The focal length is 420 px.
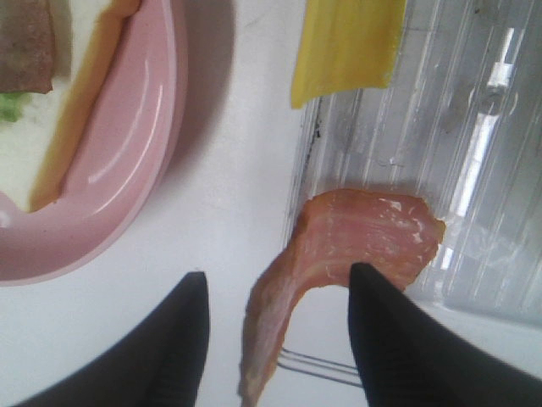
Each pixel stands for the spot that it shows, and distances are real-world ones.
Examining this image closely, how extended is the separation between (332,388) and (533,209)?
5.16 inches

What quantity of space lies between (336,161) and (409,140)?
0.102ft

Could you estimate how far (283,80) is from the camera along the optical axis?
17.8 cm

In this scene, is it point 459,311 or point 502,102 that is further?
point 459,311

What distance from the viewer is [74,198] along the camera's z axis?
0.20 metres

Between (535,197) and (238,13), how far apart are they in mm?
143

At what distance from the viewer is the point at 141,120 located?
0.605 ft

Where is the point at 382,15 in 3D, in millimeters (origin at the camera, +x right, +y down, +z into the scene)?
(39, -60, 149)

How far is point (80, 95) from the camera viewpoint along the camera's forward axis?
17.1 centimetres

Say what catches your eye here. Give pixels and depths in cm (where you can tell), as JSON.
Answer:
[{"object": "clear tray", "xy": [474, 127]}, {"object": "pink plate", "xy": [128, 170], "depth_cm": 19.0}]

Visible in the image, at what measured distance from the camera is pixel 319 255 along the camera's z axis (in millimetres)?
184

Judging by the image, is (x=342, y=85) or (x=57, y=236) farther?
(x=57, y=236)

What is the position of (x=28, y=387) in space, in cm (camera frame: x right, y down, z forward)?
(-14.7, 12.1, 25.9)

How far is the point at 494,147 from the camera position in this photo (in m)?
0.17

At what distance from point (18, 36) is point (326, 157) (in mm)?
125

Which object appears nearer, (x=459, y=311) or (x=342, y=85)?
(x=342, y=85)

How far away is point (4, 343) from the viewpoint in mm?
252

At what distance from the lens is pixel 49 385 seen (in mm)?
256
